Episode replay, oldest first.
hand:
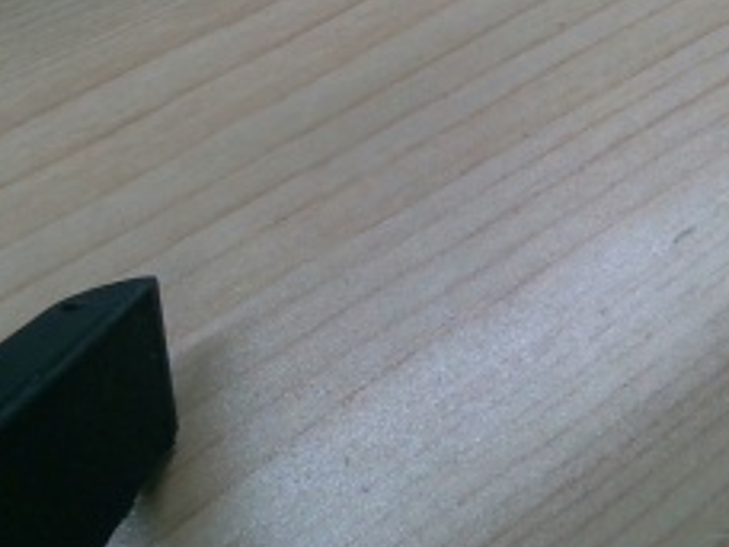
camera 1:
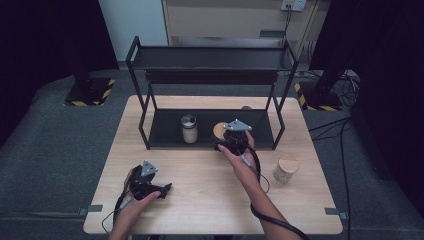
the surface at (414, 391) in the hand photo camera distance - 0.106 metres
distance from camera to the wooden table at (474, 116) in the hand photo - 0.127 metres
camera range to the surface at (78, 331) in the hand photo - 0.075 metres
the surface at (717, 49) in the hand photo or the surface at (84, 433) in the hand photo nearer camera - the surface at (84, 433) in the hand photo
